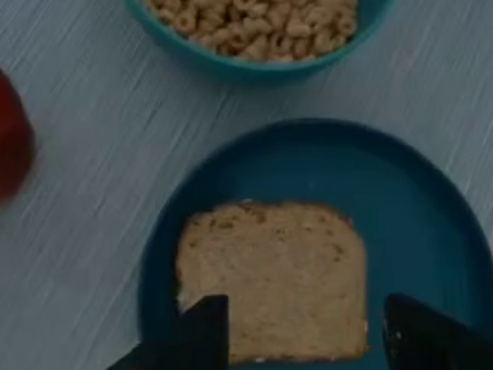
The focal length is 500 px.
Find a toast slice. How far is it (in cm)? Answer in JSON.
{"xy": [273, 256], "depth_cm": 28.4}
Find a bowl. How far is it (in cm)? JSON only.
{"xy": [205, 63], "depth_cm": 24.3}
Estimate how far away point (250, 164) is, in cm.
29.0
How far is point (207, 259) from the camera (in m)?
0.276
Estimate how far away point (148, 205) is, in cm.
29.0
